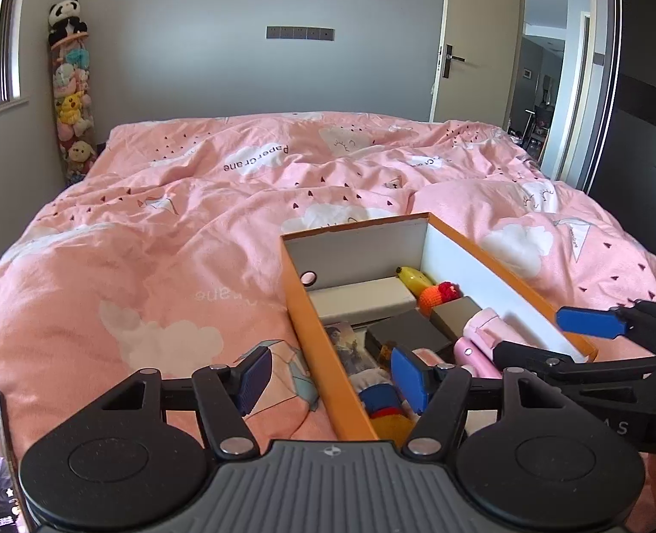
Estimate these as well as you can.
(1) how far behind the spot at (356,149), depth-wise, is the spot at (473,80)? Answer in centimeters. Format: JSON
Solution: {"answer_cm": 88}
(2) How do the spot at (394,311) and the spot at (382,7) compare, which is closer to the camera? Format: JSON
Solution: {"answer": "spot at (394,311)"}
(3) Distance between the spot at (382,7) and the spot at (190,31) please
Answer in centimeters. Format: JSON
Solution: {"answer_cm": 121}
